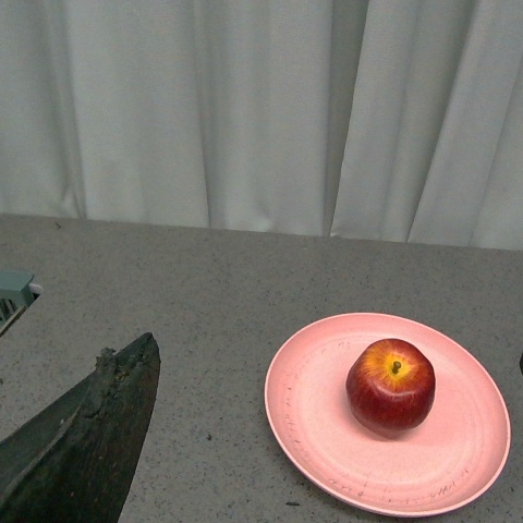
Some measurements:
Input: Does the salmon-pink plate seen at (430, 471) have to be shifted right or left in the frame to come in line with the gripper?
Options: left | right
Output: left
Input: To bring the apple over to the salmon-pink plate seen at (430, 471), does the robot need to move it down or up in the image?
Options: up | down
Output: down
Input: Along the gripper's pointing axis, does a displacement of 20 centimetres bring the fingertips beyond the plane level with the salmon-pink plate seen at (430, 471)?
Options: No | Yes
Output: Yes
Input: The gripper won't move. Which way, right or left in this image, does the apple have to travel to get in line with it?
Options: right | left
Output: left
